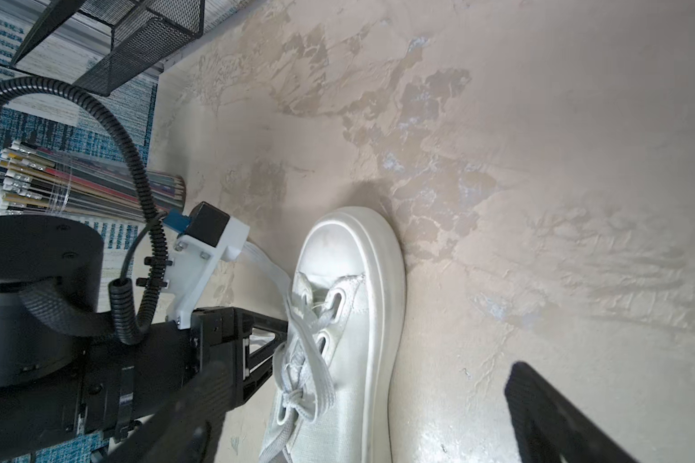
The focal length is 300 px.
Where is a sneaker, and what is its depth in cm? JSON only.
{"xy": [325, 442], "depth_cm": 19.6}
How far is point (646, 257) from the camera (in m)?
0.17
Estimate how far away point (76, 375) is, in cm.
17.1
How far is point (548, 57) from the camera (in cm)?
20.5
